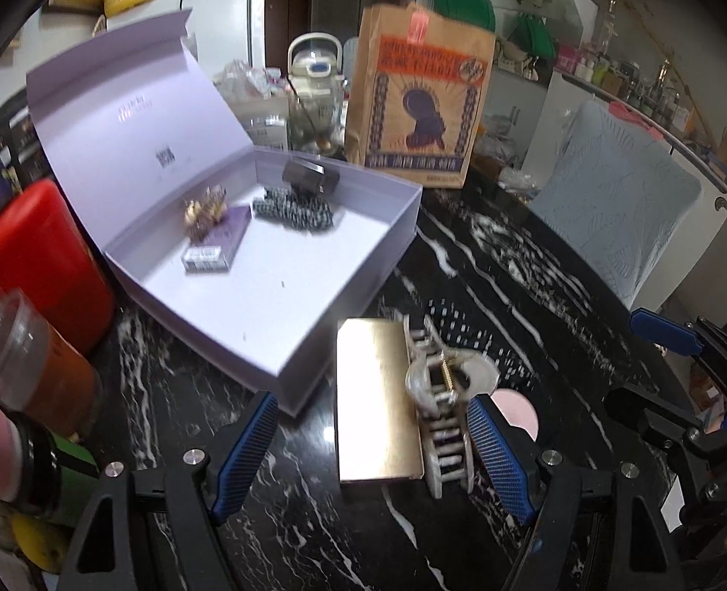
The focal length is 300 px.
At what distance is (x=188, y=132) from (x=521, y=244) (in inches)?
16.14

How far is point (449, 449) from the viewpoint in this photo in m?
0.159

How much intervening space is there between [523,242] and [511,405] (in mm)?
229

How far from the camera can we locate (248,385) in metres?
0.187

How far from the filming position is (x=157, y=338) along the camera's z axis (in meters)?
0.214

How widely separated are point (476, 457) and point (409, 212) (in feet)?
0.681

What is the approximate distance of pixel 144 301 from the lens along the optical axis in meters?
0.204

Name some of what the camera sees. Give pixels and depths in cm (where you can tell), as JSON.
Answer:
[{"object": "small purple packet", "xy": [217, 243], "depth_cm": 26.4}, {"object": "gold card", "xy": [376, 400], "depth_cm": 15.9}, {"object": "red canister", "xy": [42, 262]}, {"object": "brown paper bag", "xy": [420, 95], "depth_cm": 28.7}, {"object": "dark grey clip", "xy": [309, 176], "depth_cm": 27.7}, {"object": "grey-blue padded chair", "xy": [616, 203], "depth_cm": 57.6}]

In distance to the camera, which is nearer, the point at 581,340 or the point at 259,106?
the point at 581,340

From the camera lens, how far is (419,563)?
0.125 meters

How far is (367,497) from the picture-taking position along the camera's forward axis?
15.3cm

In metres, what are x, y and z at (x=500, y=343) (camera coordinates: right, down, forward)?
(0.115, 0.039, 0.232)

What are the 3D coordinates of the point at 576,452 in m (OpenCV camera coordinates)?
(0.168, 0.120, 0.168)

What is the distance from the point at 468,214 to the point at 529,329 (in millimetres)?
174

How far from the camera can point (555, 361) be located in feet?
0.729

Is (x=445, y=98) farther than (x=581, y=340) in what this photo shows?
Yes

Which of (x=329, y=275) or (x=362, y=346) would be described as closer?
(x=362, y=346)

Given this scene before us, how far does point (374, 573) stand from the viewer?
4.75 inches
